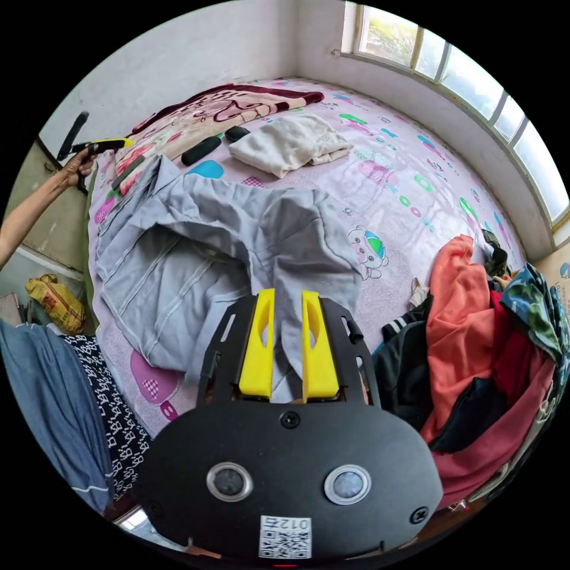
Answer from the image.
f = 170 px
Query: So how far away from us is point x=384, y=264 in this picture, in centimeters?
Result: 34.8 cm
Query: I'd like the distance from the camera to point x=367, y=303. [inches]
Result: 12.8 in
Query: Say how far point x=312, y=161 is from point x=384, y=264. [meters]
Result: 0.362 m
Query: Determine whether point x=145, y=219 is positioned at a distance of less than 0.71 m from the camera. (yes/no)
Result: Yes
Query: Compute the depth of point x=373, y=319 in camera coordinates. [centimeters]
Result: 31.7 cm
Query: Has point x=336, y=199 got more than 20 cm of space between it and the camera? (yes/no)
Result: Yes
